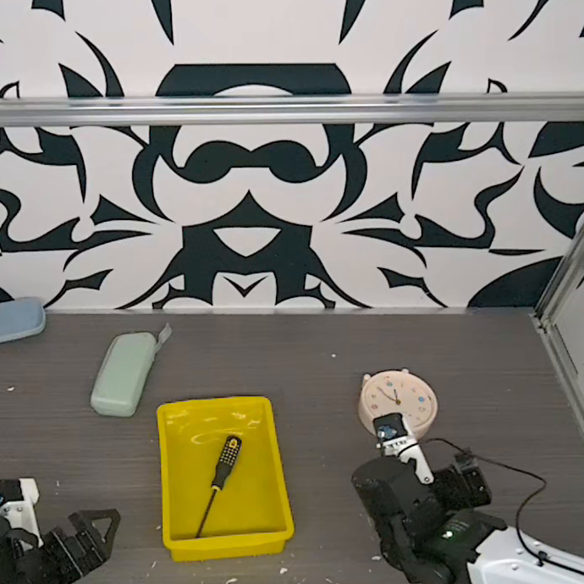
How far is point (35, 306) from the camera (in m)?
1.21
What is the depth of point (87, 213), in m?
1.11
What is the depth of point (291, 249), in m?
1.17
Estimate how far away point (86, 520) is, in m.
0.75
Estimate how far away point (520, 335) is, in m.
1.23
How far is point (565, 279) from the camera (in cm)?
118.8
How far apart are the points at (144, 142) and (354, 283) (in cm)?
47.7
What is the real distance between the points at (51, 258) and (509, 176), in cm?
80.8
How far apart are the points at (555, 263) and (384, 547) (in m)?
0.79
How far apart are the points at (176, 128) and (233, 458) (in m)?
0.52
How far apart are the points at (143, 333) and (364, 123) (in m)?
0.50
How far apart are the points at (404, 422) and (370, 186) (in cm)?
49.0
